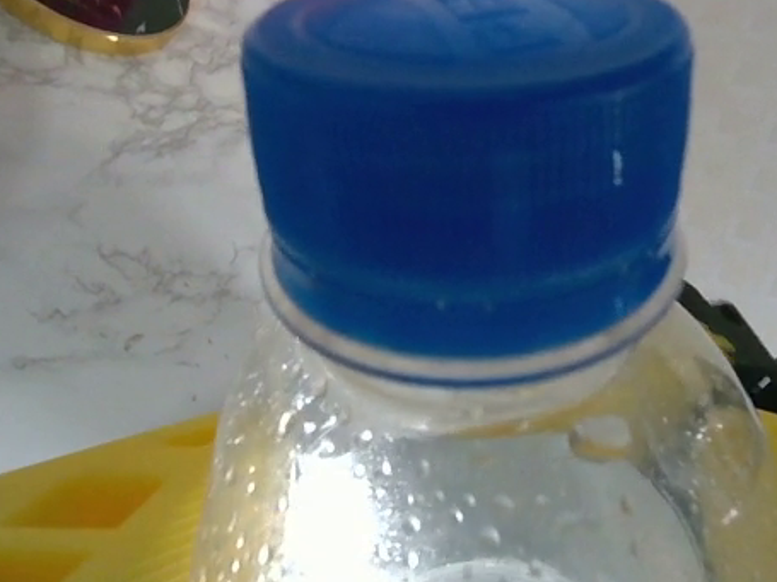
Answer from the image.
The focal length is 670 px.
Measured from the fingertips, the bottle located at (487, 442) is 30 millimetres away.
